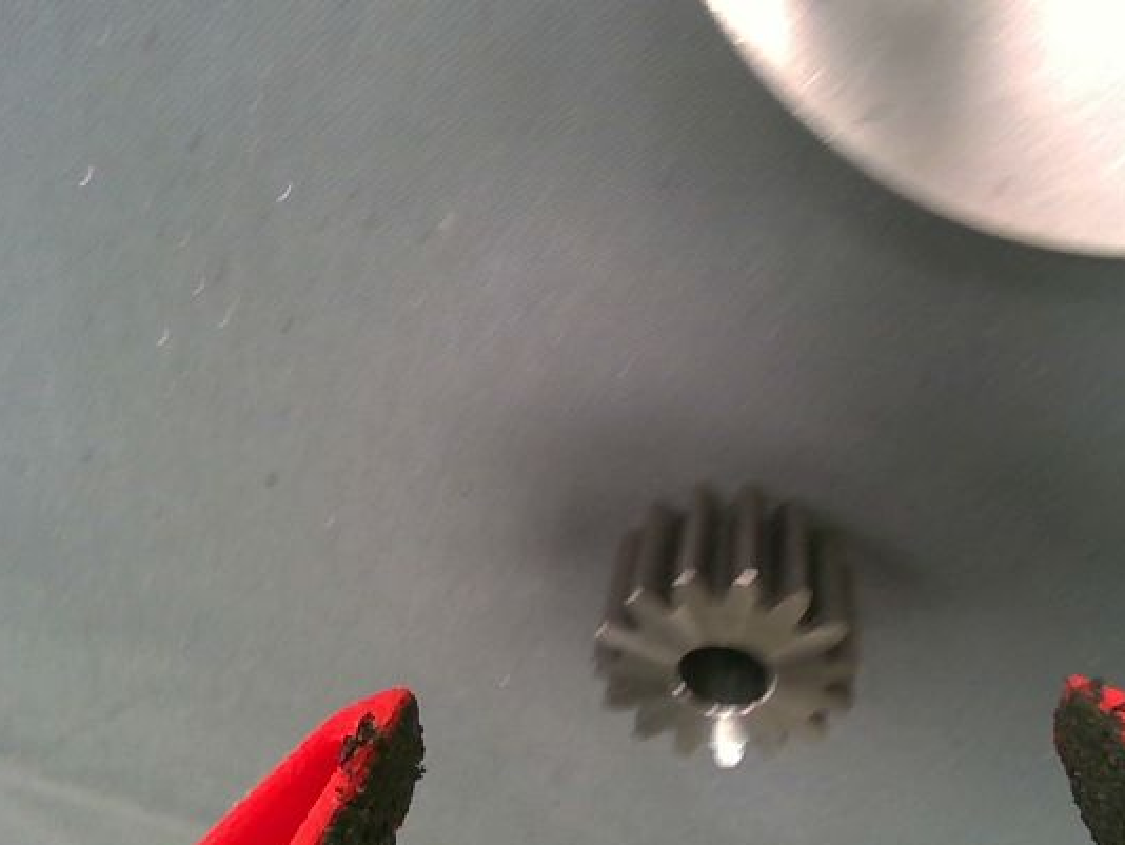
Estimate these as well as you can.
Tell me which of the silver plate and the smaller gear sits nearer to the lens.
The silver plate
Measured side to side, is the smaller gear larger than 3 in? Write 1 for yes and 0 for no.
0
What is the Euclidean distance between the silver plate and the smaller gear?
Roughly 3.1 in
